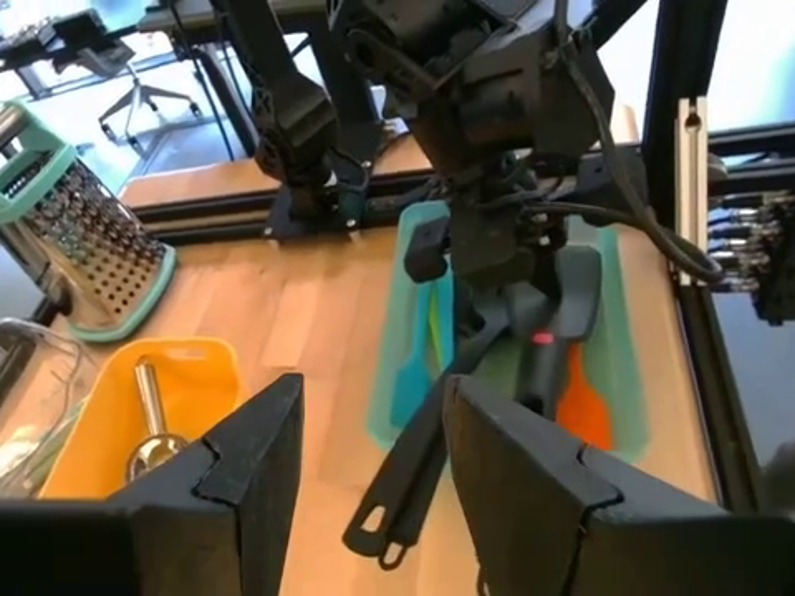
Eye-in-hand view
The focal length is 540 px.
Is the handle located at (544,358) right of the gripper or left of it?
Right
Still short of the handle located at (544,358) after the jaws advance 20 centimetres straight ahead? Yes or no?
Yes
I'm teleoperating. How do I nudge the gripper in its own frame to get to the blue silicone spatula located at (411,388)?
Right by 6.6 centimetres; down by 17.5 centimetres; forward by 31.9 centimetres
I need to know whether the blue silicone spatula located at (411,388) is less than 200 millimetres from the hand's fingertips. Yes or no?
No
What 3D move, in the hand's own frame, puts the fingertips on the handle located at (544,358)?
Right by 15.8 centimetres; down by 12.4 centimetres; forward by 27.4 centimetres
